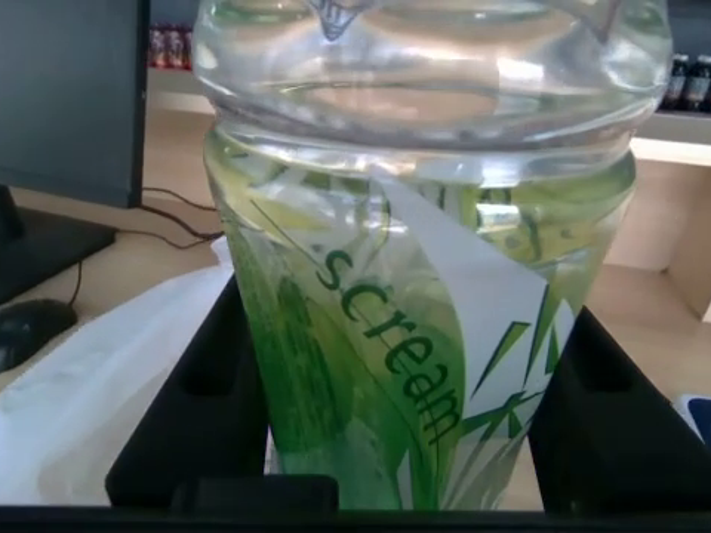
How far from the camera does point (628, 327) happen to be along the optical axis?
0.468 m

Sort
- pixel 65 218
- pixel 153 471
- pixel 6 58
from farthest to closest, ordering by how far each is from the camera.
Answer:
pixel 65 218
pixel 6 58
pixel 153 471

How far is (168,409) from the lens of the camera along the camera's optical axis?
74 millimetres

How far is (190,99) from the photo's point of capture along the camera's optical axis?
0.491 metres

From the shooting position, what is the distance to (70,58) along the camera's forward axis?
380 millimetres

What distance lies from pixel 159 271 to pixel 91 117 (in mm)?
194

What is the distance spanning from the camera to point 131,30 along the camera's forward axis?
0.361 metres

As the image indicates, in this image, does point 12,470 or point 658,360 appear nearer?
point 12,470

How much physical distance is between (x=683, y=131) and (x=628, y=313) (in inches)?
7.16

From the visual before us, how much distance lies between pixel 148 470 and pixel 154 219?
0.633 metres

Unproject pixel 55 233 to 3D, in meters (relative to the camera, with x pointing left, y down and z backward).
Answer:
(0.349, -0.039, -0.561)

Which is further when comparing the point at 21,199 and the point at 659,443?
the point at 21,199

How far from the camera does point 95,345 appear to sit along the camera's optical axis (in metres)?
0.280

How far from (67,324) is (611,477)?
45.9 cm

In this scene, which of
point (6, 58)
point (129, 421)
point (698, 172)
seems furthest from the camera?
point (698, 172)

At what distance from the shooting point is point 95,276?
1.680ft

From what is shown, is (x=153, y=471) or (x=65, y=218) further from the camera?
(x=65, y=218)

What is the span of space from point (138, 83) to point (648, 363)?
1.591ft

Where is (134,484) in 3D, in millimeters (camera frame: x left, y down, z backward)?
(29, 29, -63)

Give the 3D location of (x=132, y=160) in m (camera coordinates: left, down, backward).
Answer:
(0.179, -0.085, -0.389)

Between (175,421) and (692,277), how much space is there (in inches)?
22.12

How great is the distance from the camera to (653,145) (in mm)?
414

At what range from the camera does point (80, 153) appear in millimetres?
398
